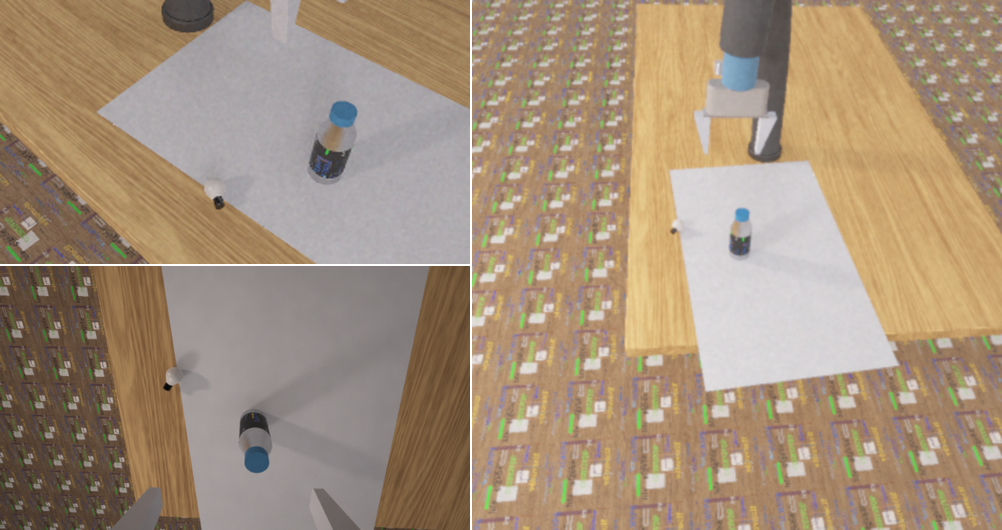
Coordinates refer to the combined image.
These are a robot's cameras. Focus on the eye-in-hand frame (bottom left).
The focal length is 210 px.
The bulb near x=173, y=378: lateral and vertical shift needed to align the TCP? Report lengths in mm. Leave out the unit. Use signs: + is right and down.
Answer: -96, -24
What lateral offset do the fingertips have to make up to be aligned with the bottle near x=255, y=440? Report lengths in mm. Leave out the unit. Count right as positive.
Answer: +24
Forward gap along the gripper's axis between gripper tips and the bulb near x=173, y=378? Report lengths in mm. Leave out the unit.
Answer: 203
